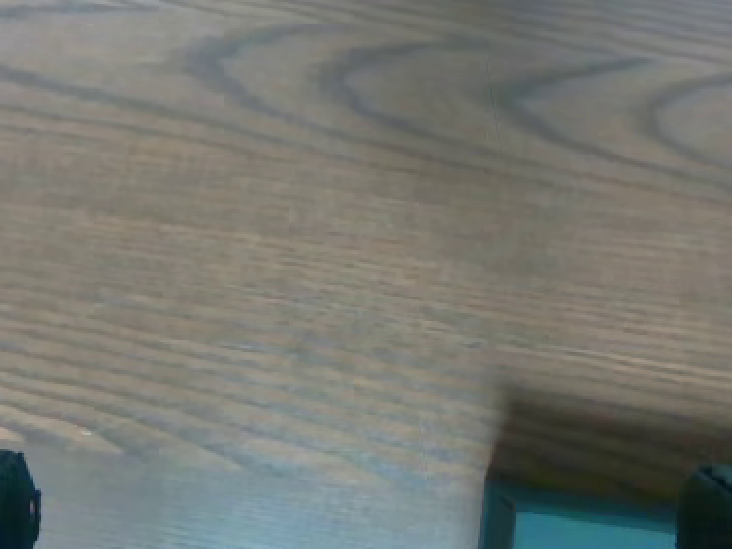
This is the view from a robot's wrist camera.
### How much more depth does the spot at (247, 316) have than the spot at (17, 484)? Answer in a sentence.
The depth of the spot at (247, 316) exceeds that of the spot at (17, 484) by 31.3 centimetres.

### Depth estimate for the spot at (545, 64), please. Answer in a sentence.
The z-distance from the camera to the spot at (545, 64) is 43.5 centimetres.

### Next, the distance between the spot at (247, 316) and the spot at (493, 287). Answer in a sentence.
The real-world distance between the spot at (247, 316) and the spot at (493, 287) is approximately 15.2 centimetres.

### The spot at (318, 94) is how far from the camera? Answer in a sentence.
The camera's distance to the spot at (318, 94) comes out to 43.2 centimetres.

### please estimate depth for the spot at (493, 287)
Answer in a sentence.
The spot at (493, 287) appears at a camera distance of 40.8 centimetres.

